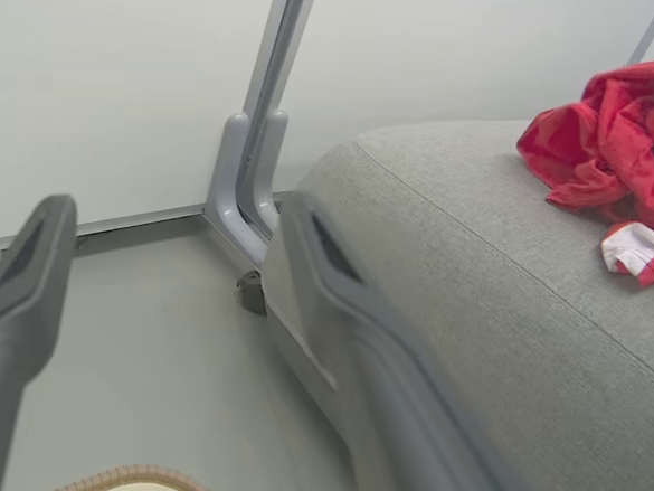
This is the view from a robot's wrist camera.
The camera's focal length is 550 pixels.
In this picture, how far from the camera is the spot at pixel (x=565, y=254)? Reply in plain English.

The range from the camera to the spot at pixel (x=565, y=254) is 475 millimetres.

Distance of the spot at pixel (x=568, y=341) from camera < 300 millimetres? (yes/no)

No

From where this photo was taken, how far away is the spot at pixel (x=420, y=105)? Reply in plain English.

From the lens, the spot at pixel (x=420, y=105) is about 1071 millimetres away.

What's the straight distance from the spot at pixel (x=346, y=150) over to the spot at pixel (x=420, y=105)? Reply in plain English.

The distance separating the spot at pixel (x=346, y=150) and the spot at pixel (x=420, y=105) is roughly 518 millimetres.

Out of the spot at pixel (x=324, y=404) and the spot at pixel (x=406, y=381), which is closer in? Reply in plain English.

Looking at the spot at pixel (x=324, y=404) and the spot at pixel (x=406, y=381), the camera sits closer to the spot at pixel (x=406, y=381).

Is the separation between the spot at pixel (x=346, y=150) and the camera under 300 millimetres? (yes/no)

No

Tell me the distance between the spot at pixel (x=8, y=334) and the spot at pixel (x=568, y=341). Reply in plain English.

The straight-line distance between the spot at pixel (x=8, y=334) and the spot at pixel (x=568, y=341) is 424 millimetres.

